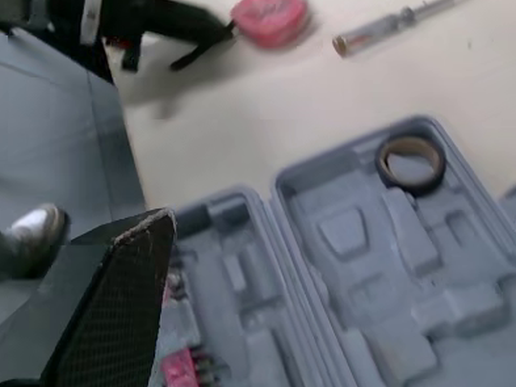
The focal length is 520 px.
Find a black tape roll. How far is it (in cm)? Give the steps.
Pixel: (399, 146)
Endpoints: (377, 152), (443, 175)
Size in the image = sqrt((443 - 377)^2 + (175 - 152)^2) = 70 px
Actual size: about 4.5 cm
Depth = focal length * actual size / size in the image = 520 * 4.5 / 70 = 33.4 cm
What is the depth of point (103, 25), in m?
0.393
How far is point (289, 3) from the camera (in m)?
0.430
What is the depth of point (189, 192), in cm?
36.7
